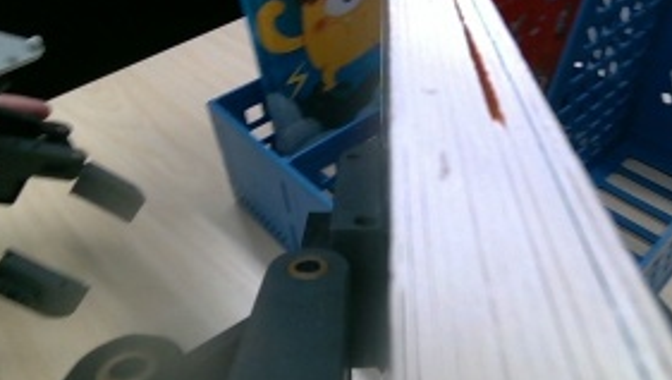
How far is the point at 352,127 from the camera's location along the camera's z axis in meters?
0.307

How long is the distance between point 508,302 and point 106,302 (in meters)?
0.333

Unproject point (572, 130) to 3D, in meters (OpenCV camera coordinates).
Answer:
(0.148, -0.037, 0.312)

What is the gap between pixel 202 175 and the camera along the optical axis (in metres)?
0.421

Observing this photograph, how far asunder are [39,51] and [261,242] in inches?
6.85

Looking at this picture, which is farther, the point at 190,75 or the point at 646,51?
the point at 190,75

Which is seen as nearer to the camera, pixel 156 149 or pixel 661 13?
pixel 661 13

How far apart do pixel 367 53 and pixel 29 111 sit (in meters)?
0.216

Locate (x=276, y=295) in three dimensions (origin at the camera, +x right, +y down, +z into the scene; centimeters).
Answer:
(-0.8, 1.4, 7.4)

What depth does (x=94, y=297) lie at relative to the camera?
345 mm

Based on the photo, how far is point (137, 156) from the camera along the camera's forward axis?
445 millimetres

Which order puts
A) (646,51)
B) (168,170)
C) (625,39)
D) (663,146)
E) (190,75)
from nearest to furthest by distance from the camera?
1. (625,39)
2. (646,51)
3. (663,146)
4. (168,170)
5. (190,75)

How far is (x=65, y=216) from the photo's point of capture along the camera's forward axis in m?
0.401

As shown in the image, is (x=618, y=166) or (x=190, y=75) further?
(x=190, y=75)

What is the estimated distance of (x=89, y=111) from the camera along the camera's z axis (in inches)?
19.75

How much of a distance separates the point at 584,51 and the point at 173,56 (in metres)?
0.438

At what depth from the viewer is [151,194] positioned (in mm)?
409

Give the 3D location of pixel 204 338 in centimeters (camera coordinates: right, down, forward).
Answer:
(-7.6, 8.6, 31.6)

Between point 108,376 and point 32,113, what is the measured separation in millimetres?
292

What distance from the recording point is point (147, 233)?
0.381 m

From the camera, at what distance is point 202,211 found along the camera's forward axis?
0.391 metres

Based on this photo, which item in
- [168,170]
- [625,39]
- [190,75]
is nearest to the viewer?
[625,39]

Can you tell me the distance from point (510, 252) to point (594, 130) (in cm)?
31.9
